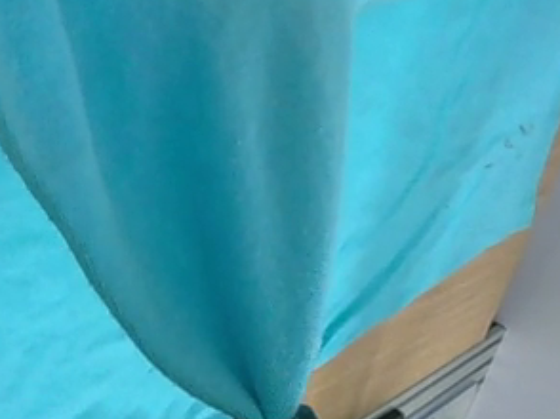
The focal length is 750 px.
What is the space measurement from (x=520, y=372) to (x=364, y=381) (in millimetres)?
297

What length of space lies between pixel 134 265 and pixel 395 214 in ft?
1.177

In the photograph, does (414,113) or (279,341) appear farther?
(414,113)

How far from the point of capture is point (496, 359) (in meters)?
0.823

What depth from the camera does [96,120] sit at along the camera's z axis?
16.0 centimetres

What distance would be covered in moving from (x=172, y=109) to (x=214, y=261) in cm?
3.9

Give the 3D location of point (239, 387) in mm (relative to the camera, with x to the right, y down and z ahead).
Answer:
(-7, 31, 128)

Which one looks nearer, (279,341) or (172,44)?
(279,341)

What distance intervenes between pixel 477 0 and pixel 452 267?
0.238m

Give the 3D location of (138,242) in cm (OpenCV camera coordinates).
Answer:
(-2.8, 0.7, 14.7)

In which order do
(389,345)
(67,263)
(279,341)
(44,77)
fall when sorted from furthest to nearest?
(389,345) → (67,263) → (44,77) → (279,341)

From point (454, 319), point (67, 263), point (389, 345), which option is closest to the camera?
point (67, 263)

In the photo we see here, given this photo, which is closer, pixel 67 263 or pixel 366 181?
pixel 67 263

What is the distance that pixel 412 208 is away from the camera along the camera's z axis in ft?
1.641

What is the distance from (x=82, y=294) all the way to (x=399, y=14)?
209 millimetres

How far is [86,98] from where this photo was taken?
162mm

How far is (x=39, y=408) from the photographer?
31.9 cm

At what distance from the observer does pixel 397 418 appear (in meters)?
0.658

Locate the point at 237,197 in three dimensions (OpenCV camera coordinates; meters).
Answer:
(-0.009, -0.002, 0.152)

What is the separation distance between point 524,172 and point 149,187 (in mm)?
534

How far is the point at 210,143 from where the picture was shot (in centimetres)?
16.0

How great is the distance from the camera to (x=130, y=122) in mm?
161

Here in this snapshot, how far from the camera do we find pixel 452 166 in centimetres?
51.9
